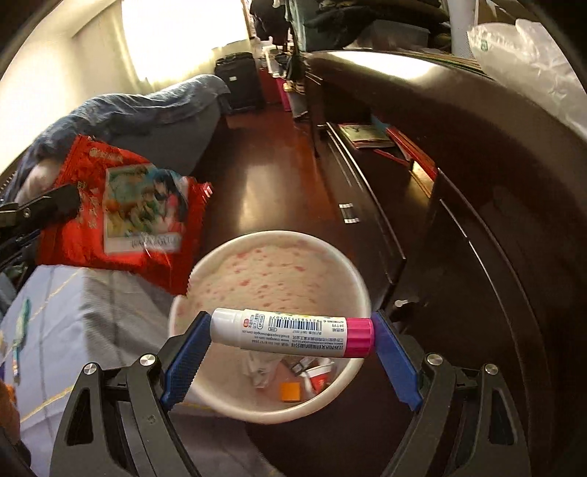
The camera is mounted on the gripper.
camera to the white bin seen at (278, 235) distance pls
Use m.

0.28m

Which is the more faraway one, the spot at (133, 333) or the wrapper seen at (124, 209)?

the spot at (133, 333)

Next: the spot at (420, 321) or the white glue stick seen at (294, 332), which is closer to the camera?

the white glue stick seen at (294, 332)

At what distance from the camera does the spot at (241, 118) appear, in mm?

2023mm

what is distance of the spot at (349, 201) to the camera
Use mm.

609mm

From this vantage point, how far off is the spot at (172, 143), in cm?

84cm

